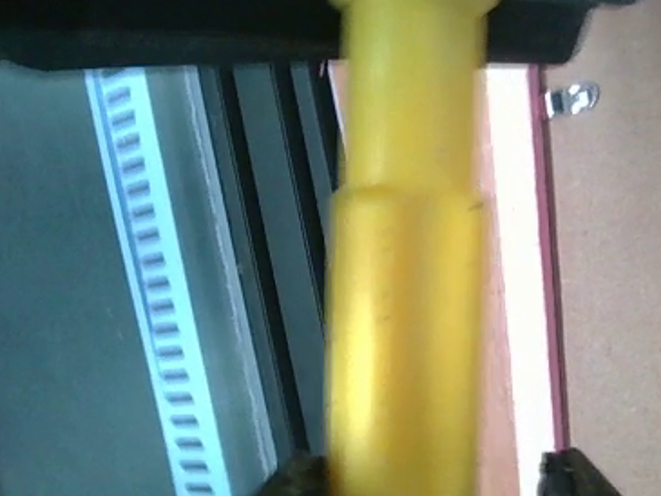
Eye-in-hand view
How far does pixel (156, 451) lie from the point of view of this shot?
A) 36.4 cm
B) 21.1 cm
A
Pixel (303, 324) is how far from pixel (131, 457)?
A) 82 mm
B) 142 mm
B
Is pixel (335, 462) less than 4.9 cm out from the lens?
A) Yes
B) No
B
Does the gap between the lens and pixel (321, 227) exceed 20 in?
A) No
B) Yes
A
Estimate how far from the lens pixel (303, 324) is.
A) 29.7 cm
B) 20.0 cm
A
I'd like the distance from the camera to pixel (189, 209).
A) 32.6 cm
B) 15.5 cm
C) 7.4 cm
A
